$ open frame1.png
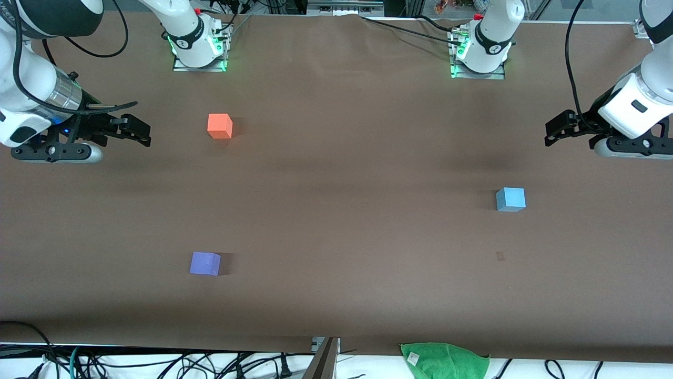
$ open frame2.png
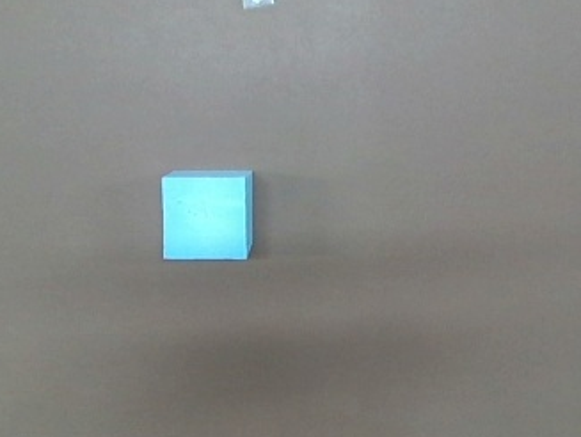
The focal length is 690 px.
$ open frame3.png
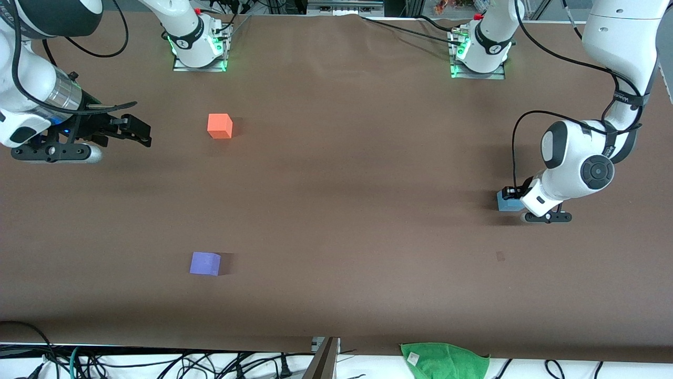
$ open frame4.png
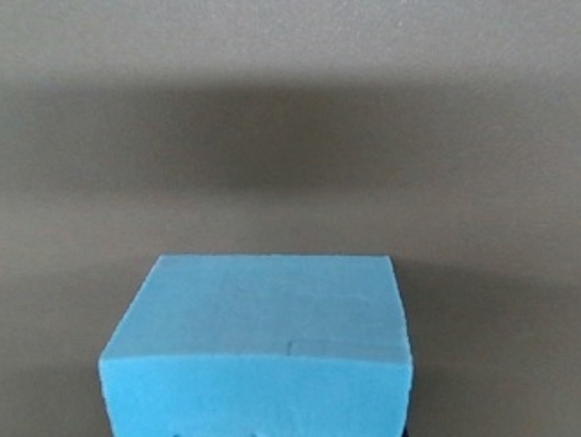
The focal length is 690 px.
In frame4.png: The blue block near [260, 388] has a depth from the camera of 129 mm.
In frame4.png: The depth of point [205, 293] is 152 mm.
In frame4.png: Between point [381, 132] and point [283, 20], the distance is 35 mm.
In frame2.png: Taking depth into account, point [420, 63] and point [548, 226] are 168 mm apart.
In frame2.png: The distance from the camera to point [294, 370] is 576 mm.
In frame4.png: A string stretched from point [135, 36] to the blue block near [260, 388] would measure 86 mm.
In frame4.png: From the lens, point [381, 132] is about 167 mm away.
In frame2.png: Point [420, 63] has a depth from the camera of 528 mm.
